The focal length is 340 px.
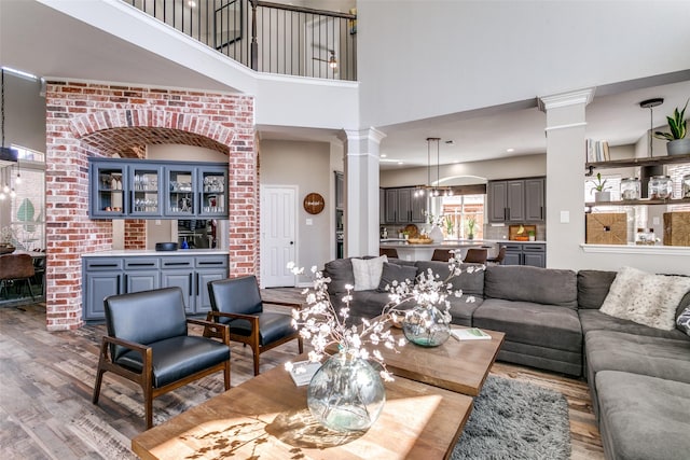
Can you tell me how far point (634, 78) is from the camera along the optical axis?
343cm

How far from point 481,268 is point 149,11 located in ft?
24.6

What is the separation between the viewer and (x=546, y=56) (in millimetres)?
3846

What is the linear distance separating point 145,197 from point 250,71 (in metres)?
2.34

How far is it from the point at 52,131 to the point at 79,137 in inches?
10.4

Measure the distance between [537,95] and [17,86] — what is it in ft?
29.0

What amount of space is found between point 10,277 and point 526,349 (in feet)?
23.4

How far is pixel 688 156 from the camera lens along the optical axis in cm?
326

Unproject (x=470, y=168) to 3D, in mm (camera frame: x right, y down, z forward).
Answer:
(3245, -1588, 8734)

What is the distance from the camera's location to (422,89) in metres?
4.72

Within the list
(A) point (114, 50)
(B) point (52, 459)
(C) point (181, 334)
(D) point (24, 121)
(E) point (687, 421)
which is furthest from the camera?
(D) point (24, 121)

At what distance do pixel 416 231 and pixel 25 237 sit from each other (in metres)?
9.02

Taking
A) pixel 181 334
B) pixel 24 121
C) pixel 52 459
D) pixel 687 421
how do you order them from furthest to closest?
1. pixel 24 121
2. pixel 181 334
3. pixel 52 459
4. pixel 687 421

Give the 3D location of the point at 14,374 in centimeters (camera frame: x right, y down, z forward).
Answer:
(-284, 124, 290)

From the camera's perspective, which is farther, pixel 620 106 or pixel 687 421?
pixel 620 106

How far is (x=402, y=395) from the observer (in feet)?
5.43

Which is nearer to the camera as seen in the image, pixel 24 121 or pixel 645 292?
pixel 645 292

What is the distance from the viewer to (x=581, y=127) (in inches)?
145

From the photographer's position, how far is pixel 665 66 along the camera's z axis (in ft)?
10.9

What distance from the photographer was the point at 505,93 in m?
4.12

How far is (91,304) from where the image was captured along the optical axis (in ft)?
14.2

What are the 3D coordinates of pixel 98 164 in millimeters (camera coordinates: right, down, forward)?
(-3311, -884, 4543)

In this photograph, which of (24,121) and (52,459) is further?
(24,121)
